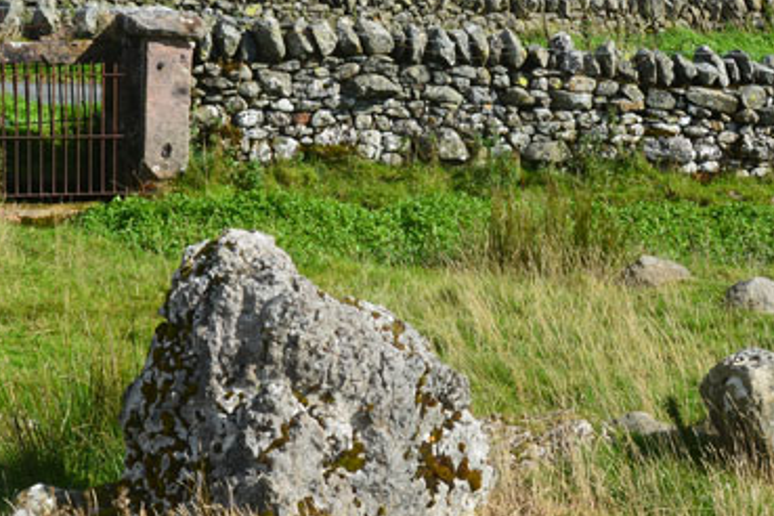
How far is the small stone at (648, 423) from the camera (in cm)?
735.9
